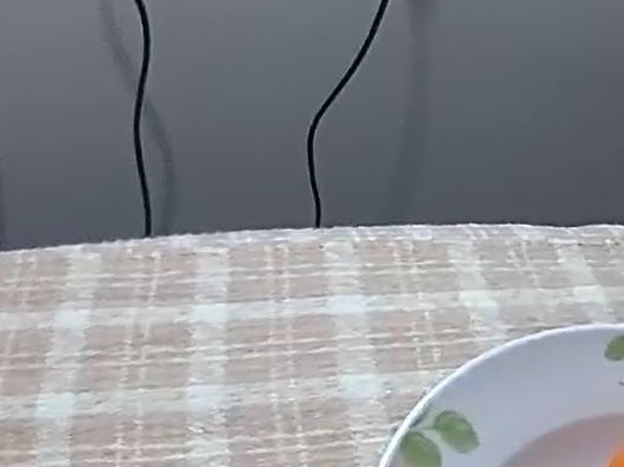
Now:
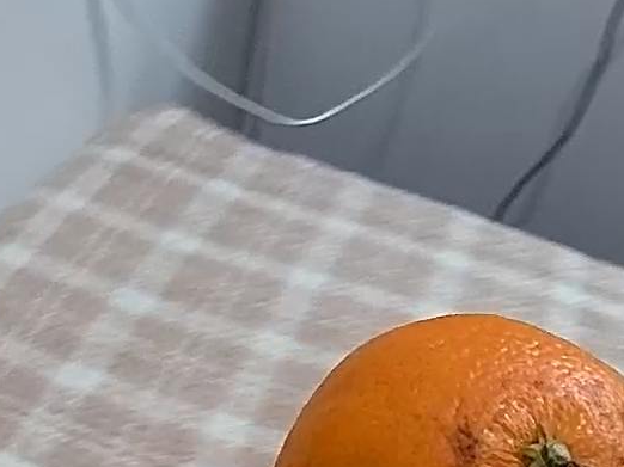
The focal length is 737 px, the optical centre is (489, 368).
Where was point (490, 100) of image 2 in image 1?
out of view
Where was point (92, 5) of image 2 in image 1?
out of view
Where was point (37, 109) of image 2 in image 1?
out of view
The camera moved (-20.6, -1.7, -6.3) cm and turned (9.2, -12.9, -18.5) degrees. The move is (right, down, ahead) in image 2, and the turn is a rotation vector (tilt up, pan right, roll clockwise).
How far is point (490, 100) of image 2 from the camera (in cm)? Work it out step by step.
Match in image 1: out of view, so can't triangulate
Estimated depth ~ 46.8 cm
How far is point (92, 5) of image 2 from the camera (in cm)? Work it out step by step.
Match in image 1: out of view, so can't triangulate
Estimated depth ~ 24.1 cm
